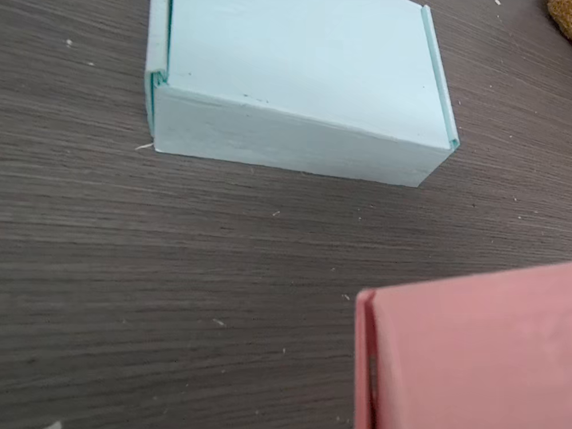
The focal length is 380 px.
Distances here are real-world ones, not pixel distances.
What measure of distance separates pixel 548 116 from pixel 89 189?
0.356 metres

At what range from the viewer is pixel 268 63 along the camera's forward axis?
0.606 ft

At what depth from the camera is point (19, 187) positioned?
0.178 metres

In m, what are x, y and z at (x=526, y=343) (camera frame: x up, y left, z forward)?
(-0.019, -0.038, 0.053)

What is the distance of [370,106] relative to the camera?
0.194 metres

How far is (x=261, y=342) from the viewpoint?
0.576 ft

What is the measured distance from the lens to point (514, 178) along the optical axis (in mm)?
269

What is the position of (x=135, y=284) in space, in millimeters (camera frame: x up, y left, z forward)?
(-27, 58, 174)

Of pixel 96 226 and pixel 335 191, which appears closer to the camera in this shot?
pixel 96 226

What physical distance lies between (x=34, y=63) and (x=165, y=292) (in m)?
0.110

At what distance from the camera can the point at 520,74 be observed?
32.8cm

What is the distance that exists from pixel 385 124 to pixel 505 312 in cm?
14.8

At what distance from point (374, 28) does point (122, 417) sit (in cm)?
21.1

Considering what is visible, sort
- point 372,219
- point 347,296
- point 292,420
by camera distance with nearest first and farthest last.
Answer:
point 292,420
point 347,296
point 372,219

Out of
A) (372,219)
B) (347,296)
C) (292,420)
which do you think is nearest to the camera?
(292,420)

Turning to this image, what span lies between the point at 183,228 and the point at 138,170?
31 millimetres

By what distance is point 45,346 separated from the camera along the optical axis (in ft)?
0.518

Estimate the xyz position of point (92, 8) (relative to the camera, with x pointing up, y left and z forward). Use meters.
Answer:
(0.093, 0.090, 0.221)

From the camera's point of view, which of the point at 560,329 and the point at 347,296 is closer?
the point at 560,329

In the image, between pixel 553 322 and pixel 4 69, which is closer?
pixel 553 322

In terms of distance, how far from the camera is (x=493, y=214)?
248mm

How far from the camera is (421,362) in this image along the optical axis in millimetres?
56

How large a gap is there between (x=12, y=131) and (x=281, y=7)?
0.125m
